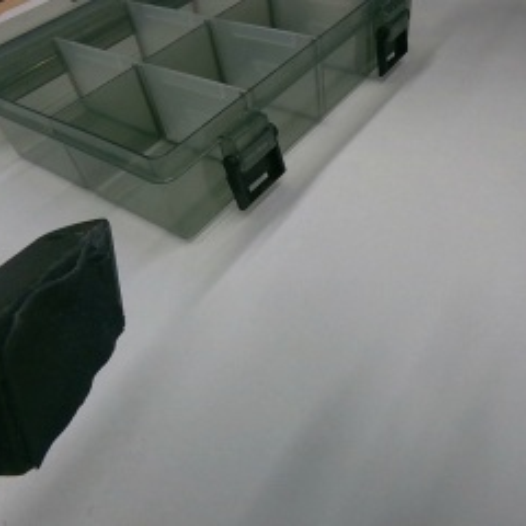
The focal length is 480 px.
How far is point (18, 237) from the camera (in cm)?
20.4
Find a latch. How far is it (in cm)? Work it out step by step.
Location: (253, 156)
Opposite edges: (245, 123), (260, 196)
Size in the image = sqrt((260 - 245)**2 + (196 - 123)**2) = 75 px
Actual size ~ 3.0 cm
Distance from the camera = focal length * actual size / size in the image = 480 * 3.0 / 75 = 19.2 cm
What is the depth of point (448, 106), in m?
0.23
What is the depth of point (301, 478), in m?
0.13
